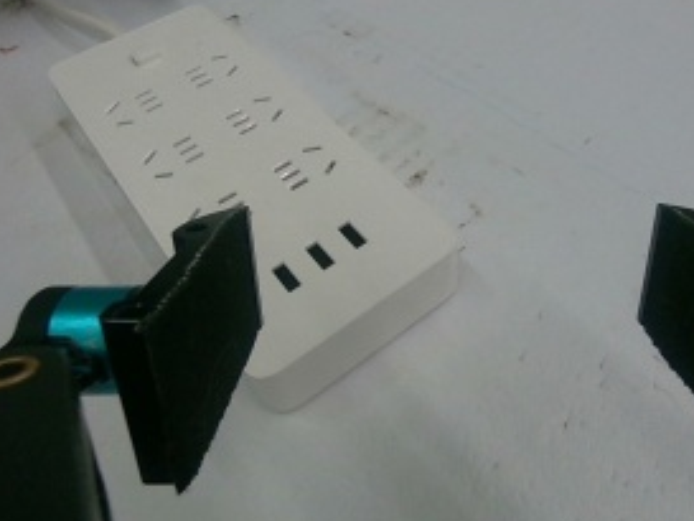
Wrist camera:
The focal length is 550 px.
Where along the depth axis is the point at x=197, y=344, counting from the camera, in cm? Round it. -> Estimated at 9cm.
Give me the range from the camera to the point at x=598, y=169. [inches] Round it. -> Estimated at 9in.
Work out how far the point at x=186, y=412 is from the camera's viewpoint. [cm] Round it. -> 8cm, roughly.
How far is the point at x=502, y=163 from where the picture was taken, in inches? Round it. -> It's roughly 10in from the lens.
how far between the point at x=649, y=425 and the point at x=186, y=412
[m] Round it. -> Somewhere around 0.16m.
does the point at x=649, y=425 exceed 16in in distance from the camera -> no
